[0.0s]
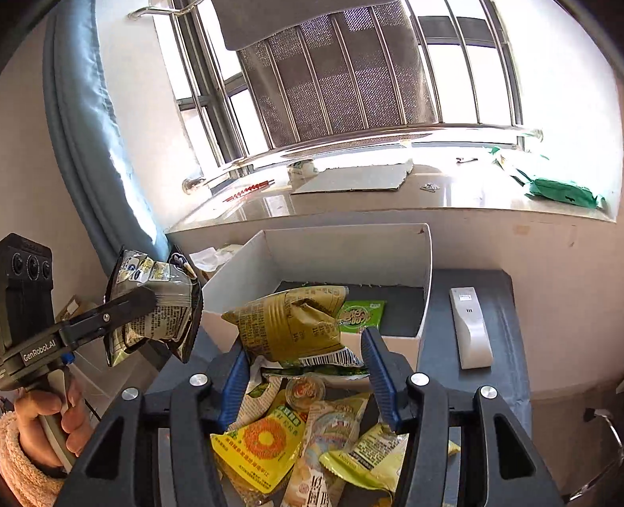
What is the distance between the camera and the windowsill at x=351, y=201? ~46.2cm
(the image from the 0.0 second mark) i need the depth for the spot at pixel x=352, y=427 ~19.3cm
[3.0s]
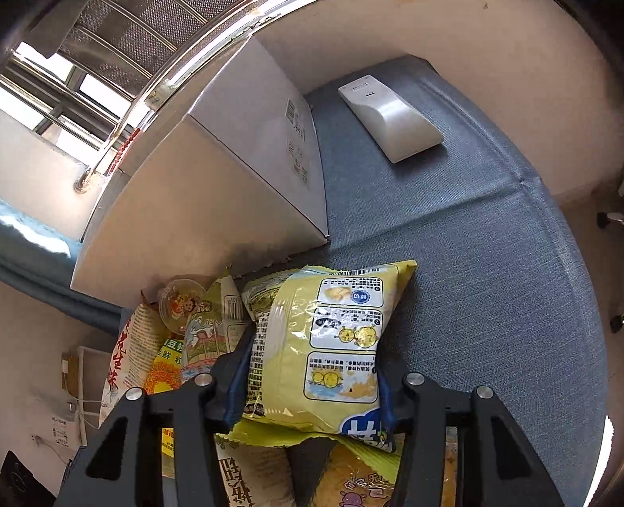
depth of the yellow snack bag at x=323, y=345 ~8.9cm
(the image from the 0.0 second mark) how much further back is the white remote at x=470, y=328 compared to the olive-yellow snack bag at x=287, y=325 ~16.1cm
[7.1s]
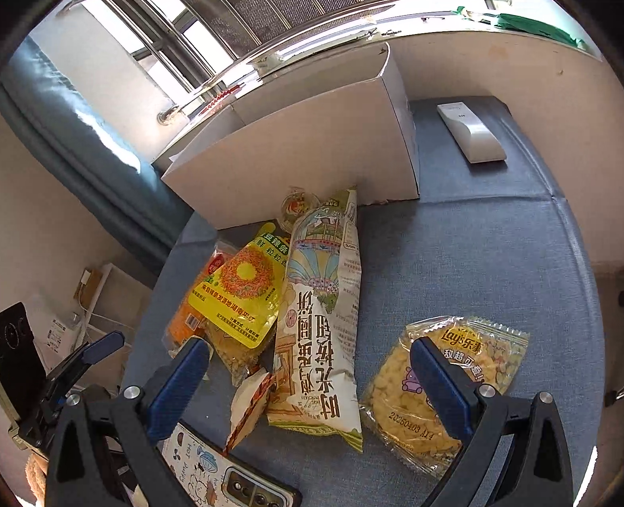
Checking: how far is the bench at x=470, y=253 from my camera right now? ~15.7cm
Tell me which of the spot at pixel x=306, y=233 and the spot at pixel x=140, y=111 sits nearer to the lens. The spot at pixel x=306, y=233
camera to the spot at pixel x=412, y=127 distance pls ~23.1cm
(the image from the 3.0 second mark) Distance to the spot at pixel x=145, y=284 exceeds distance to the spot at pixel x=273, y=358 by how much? ~9.9cm
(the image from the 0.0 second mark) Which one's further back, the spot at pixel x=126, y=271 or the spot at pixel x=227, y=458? The spot at pixel x=227, y=458
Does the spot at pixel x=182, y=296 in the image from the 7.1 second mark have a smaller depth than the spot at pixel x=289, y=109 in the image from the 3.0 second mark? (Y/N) N
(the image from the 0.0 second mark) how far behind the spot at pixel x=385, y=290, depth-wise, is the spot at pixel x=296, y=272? ~7.1cm
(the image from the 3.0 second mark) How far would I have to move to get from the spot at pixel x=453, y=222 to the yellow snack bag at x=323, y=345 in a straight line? ~10.3cm
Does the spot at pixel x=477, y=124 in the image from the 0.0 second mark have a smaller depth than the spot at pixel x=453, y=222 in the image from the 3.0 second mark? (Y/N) N
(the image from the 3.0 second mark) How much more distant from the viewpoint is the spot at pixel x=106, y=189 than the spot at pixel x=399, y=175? ~10.1cm
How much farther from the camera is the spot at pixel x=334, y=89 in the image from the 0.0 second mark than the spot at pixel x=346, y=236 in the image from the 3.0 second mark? 51.7cm
